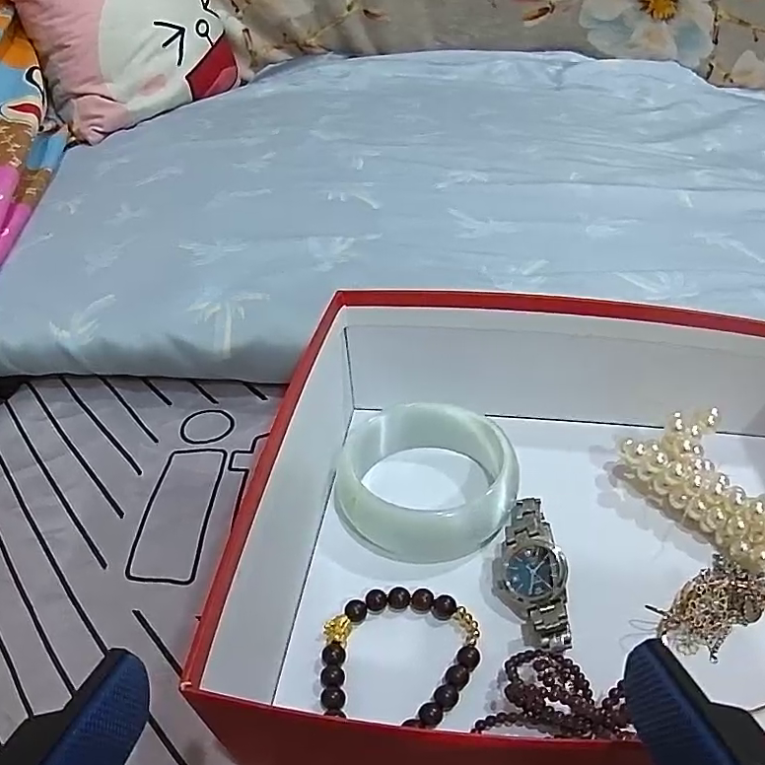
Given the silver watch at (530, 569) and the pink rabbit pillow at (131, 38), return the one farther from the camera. The pink rabbit pillow.
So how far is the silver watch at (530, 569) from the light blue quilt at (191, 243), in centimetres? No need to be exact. 29 cm.
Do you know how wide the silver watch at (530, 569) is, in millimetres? 26 mm.
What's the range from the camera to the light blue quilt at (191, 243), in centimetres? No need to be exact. 36 cm.
